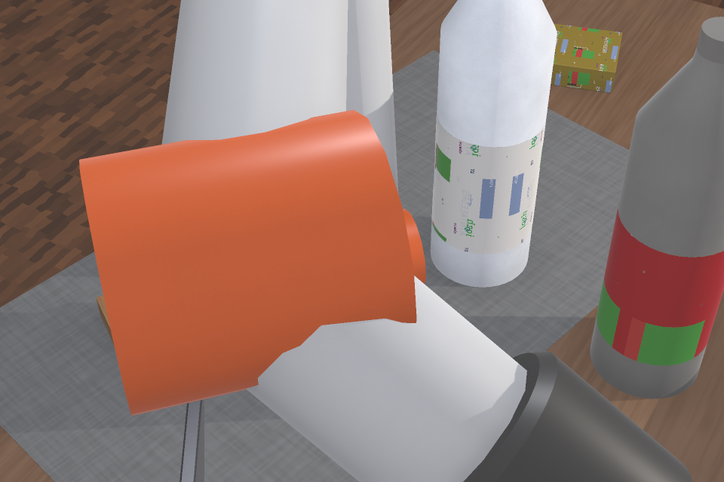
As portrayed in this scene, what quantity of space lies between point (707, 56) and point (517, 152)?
20.3 cm

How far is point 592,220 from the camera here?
1.027 m

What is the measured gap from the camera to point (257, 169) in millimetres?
245

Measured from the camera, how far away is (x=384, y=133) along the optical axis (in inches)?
29.07

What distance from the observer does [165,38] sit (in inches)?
100.70

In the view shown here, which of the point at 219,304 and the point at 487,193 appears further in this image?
the point at 487,193

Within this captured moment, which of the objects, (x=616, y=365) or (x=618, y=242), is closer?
(x=618, y=242)

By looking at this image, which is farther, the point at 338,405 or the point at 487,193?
the point at 487,193

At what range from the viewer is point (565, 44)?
1198 millimetres

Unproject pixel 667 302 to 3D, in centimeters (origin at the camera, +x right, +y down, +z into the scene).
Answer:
(22.1, 4.5, 79.9)

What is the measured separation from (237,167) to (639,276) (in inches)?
23.50

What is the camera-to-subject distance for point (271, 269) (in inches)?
9.40

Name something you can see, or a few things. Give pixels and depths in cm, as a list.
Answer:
- box (585, 58): 117.7 cm

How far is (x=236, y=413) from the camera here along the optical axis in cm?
86.4

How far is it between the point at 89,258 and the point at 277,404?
2.527 feet

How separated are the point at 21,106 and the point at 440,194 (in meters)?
1.663

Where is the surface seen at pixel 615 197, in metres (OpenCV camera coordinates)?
(0.241, -0.041, 1.051)

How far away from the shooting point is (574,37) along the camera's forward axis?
1.208 m
